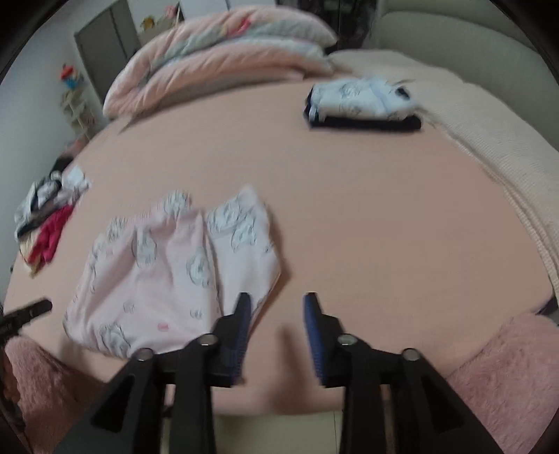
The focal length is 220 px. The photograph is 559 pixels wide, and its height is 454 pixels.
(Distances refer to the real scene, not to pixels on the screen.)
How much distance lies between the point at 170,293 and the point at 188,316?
0.04 metres

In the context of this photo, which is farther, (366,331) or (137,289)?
(137,289)

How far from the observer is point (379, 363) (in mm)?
68

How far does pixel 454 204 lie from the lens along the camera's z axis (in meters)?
0.20

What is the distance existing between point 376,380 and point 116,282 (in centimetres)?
27.6

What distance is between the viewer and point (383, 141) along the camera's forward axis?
28.7cm

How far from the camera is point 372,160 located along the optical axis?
0.27m

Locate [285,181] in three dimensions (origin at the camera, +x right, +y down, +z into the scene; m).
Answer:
(0.009, -0.078, 0.268)

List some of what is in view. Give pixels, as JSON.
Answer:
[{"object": "rolled quilt", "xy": [217, 59]}]

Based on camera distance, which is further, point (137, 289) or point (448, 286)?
point (137, 289)

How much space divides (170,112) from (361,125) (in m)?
0.67

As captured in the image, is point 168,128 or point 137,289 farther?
point 168,128

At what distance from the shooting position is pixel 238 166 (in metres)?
0.31

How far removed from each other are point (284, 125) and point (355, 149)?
0.15 meters

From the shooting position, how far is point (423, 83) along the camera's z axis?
38.1cm

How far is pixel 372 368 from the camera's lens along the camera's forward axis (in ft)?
0.20

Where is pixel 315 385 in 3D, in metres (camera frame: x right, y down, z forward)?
(0.029, 0.111, 0.140)

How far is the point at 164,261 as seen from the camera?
214mm
